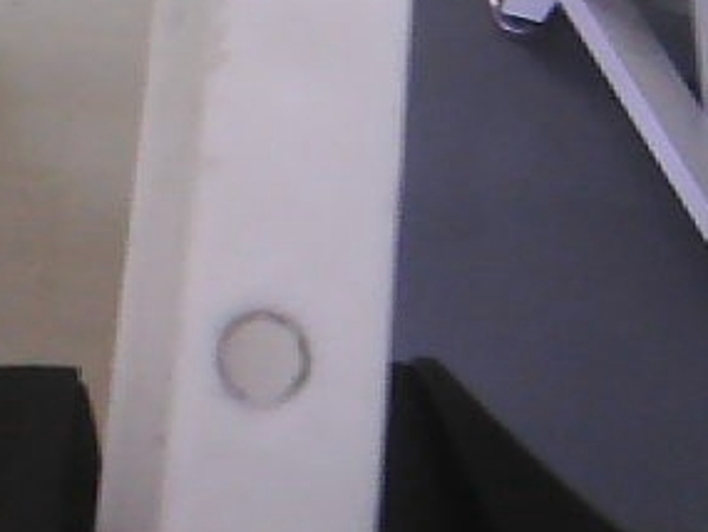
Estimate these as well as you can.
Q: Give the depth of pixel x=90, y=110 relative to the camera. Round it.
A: 31 cm
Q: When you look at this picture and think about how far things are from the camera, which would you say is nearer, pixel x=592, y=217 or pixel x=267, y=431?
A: Pixel x=267, y=431
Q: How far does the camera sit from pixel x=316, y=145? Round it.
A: 8 cm
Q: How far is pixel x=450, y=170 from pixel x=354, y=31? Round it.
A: 106 cm
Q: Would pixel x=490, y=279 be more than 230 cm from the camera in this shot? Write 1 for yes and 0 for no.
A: 0
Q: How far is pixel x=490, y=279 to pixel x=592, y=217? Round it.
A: 11 cm
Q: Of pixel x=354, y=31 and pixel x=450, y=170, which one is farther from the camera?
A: Pixel x=450, y=170
